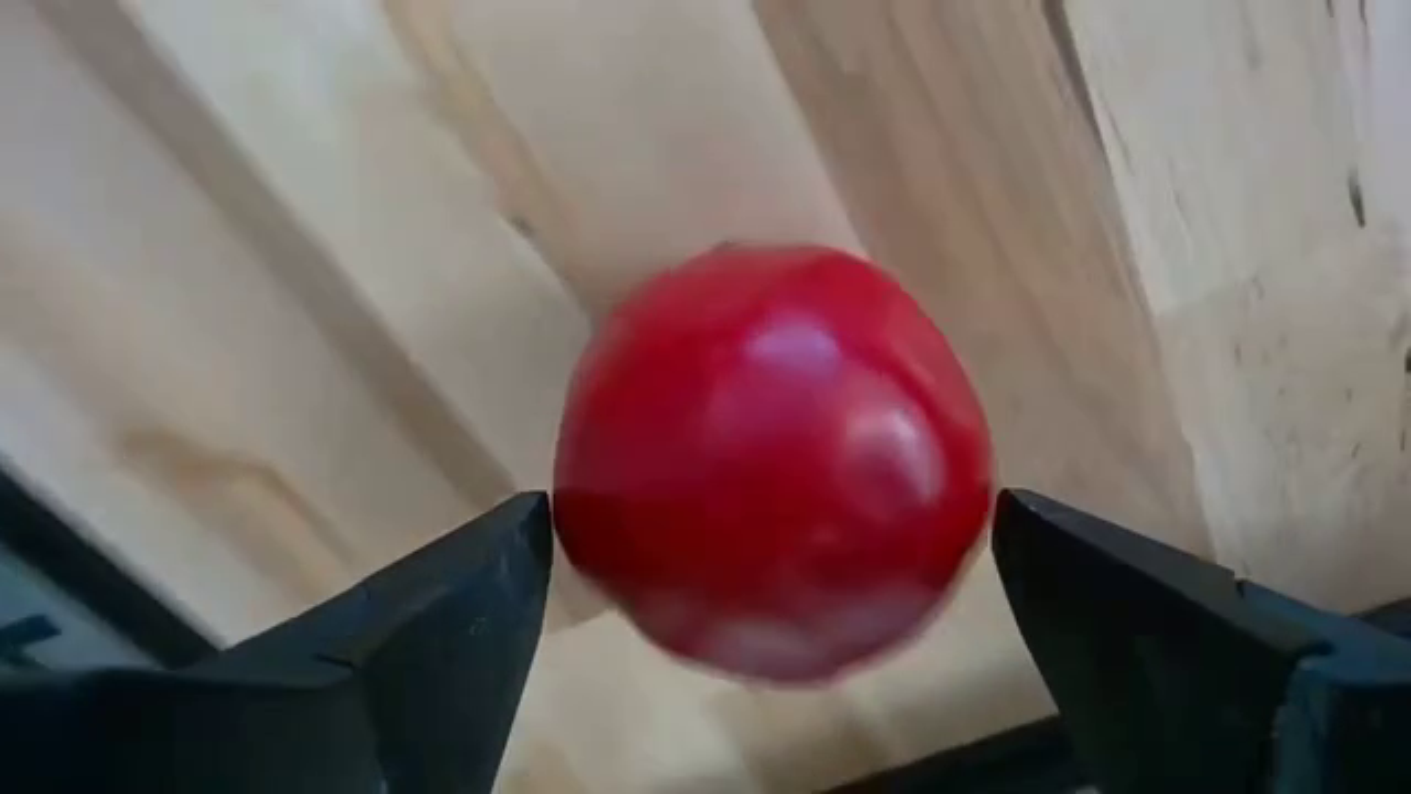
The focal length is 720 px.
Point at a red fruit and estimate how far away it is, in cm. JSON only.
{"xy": [772, 464], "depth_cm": 9.1}
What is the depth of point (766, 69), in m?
0.118
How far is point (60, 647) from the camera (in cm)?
17.9
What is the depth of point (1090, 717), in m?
0.084
